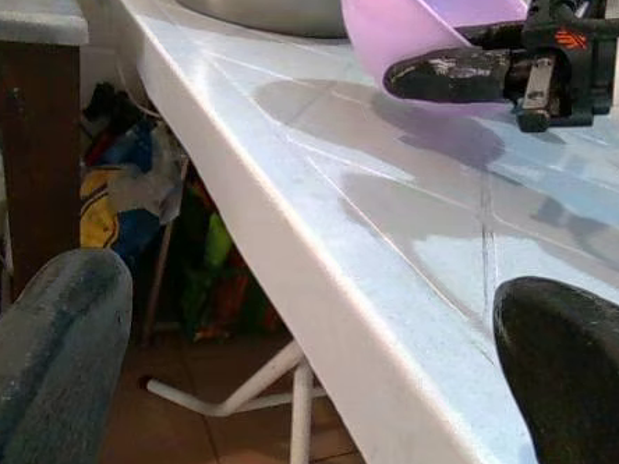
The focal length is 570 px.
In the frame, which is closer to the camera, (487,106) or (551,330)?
(551,330)

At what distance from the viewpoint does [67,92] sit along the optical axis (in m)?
0.447

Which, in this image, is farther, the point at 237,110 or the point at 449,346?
the point at 237,110

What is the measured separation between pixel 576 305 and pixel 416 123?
299mm

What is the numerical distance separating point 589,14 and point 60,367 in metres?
0.291

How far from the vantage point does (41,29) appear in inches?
15.94

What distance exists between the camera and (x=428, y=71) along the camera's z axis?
286 mm

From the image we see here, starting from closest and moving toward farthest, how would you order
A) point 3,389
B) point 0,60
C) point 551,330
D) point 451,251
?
1. point 3,389
2. point 551,330
3. point 451,251
4. point 0,60

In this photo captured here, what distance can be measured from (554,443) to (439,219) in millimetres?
179

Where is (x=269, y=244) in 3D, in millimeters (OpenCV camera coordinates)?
(-18, 6, 256)

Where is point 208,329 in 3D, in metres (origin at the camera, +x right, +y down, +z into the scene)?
(-0.201, 0.194, 1.110)

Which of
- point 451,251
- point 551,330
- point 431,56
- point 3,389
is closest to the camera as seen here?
point 3,389

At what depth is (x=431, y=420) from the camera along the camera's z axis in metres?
0.162

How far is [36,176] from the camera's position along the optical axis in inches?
18.85

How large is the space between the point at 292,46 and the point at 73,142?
0.205 metres

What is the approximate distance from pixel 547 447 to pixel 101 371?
0.221ft

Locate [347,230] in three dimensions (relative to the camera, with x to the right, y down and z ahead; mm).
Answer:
(16, 0, 233)

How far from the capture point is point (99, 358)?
0.081 metres

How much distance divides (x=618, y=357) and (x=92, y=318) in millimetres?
69

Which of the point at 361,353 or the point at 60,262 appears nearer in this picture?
the point at 60,262

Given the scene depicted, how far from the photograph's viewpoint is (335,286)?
20.8cm

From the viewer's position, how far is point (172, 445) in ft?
3.065

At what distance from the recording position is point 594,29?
23.8cm
